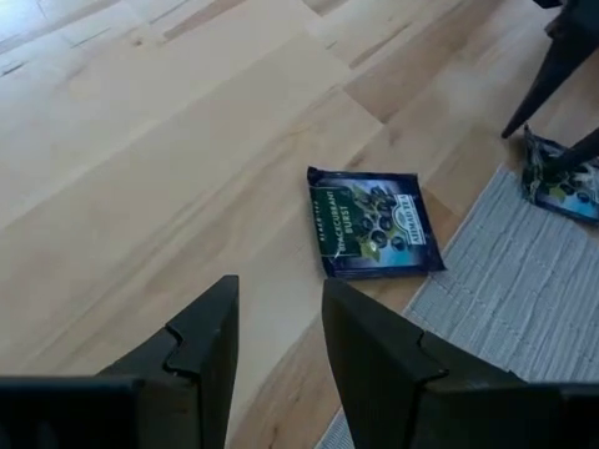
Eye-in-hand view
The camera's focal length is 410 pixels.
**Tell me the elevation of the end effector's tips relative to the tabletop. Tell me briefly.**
I'd estimate 0.088 m.

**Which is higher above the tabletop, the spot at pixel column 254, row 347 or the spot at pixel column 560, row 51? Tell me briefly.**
It's the spot at pixel column 560, row 51.

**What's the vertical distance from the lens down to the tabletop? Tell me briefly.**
It's 0.190 m up.

